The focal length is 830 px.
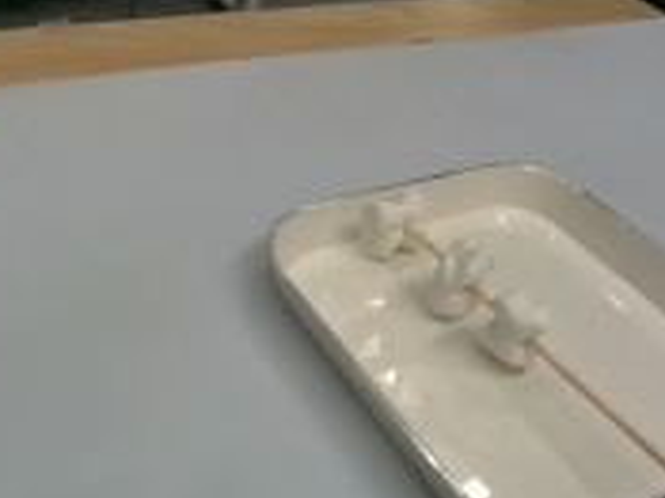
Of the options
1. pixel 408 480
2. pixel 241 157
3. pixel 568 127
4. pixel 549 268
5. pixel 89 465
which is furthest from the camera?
pixel 568 127

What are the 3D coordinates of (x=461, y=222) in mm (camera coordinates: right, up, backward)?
(52, 11, -346)

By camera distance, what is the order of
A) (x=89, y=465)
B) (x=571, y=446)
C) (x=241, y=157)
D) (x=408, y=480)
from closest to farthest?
1. (x=89, y=465)
2. (x=408, y=480)
3. (x=571, y=446)
4. (x=241, y=157)

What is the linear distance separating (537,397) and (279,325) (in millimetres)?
88

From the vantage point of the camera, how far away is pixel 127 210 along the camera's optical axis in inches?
12.28

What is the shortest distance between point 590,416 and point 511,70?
0.259 metres

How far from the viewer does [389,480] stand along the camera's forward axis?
24.1cm

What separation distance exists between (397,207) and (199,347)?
9.5cm

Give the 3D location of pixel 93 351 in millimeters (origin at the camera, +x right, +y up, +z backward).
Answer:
(-76, -32, -255)

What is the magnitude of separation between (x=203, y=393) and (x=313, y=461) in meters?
0.040

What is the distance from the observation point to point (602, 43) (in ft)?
1.767

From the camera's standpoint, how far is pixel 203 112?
0.379 meters

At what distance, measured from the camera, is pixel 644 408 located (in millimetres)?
283

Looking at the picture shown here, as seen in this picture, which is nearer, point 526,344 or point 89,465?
point 89,465

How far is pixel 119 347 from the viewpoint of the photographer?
0.846 feet

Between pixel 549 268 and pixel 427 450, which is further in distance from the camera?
pixel 549 268

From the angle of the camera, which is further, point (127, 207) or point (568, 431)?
point (127, 207)

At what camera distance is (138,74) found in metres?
0.395

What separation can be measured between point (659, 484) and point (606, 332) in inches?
2.57

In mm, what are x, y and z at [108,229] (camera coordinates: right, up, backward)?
(-84, 7, -301)

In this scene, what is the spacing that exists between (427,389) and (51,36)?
0.310 meters

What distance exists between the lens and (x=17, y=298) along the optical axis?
0.869 ft

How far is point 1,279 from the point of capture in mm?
270
